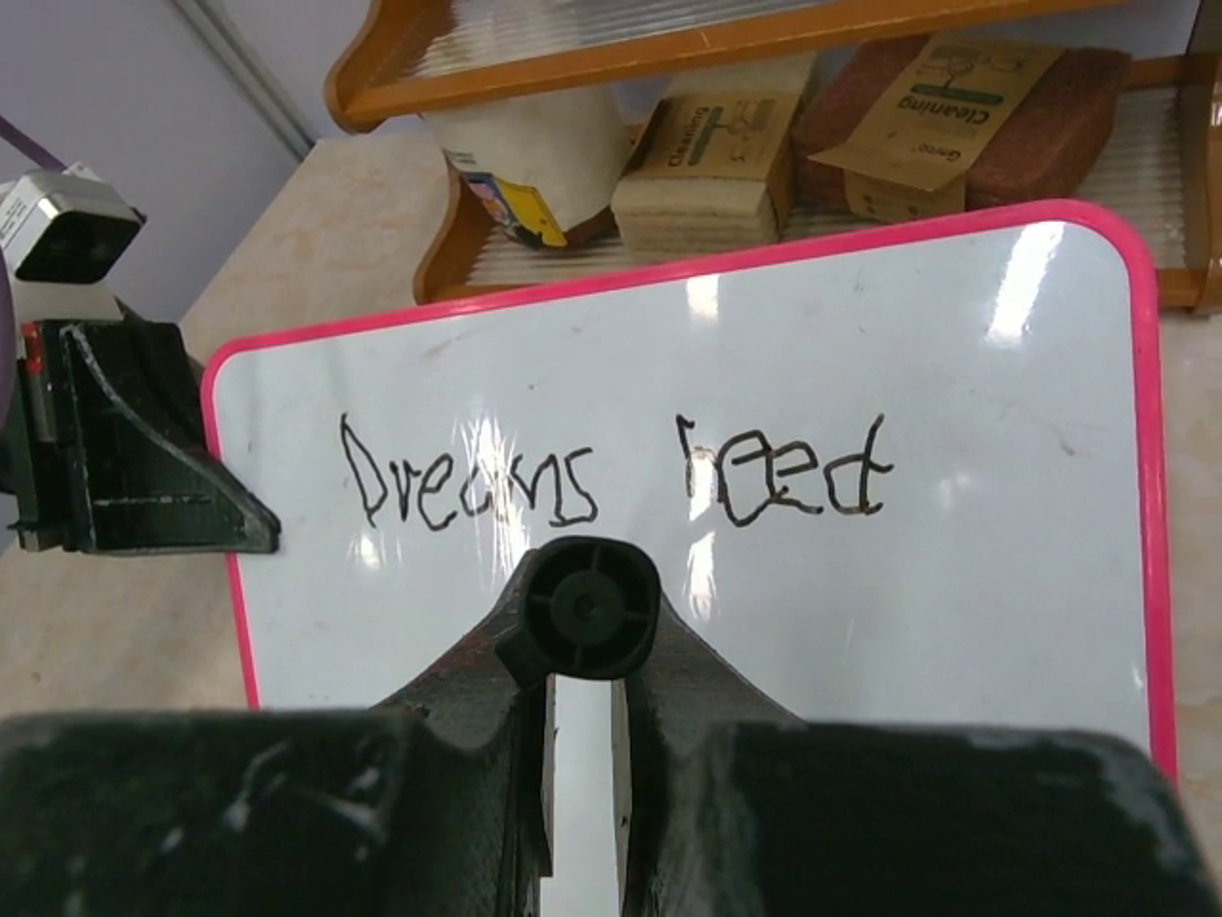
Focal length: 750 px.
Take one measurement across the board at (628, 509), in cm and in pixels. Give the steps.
True size ≈ 31.9 cm
Endpoints: (282, 524), (1162, 486)
Size in the image = √((1162 - 282)² + (524 - 486)²) = 881 px
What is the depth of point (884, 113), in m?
0.419
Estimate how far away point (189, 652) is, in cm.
49.0
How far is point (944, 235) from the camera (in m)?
0.221
